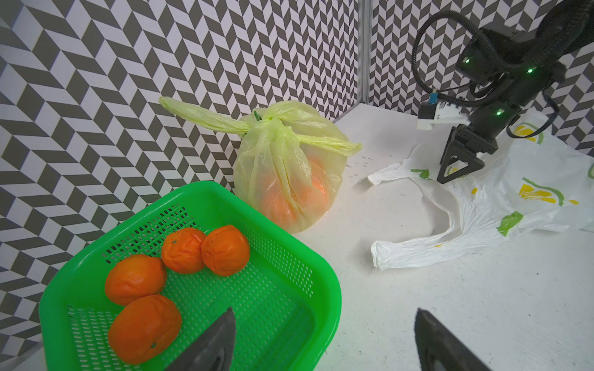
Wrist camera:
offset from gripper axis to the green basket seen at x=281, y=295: 0.05 m left and 0.20 m down.
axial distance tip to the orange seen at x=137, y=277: 0.16 m.
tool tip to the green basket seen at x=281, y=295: 0.26 m.
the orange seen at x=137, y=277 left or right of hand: Left.
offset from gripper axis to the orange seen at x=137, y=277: 0.26 m left and 0.15 m down.
